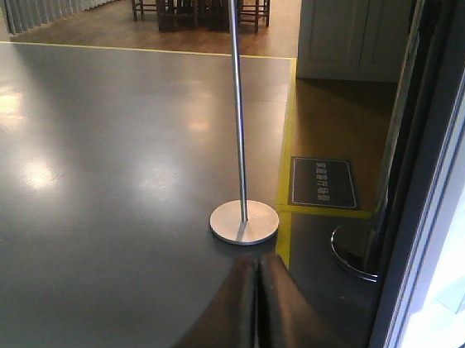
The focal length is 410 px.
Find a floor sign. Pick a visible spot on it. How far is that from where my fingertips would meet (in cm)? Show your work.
Where the fingertips would meet: at (255, 282), depth ≈ 12.0 cm
Floor sign: at (323, 183), depth ≈ 189.5 cm
Ahead = object depth - fingertip depth = 189.5 - 12.0 = 177.5 cm
Right of the fingertips ≈ 31.6 cm
Down from the fingertips ≈ -1.2 cm
Total distance = √(ahead² + right² + down²) = √(177.5² + 31.6² + (-1.2)²) = 180.3 cm
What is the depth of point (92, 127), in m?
2.390
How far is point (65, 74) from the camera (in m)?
3.226
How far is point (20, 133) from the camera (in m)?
2.309
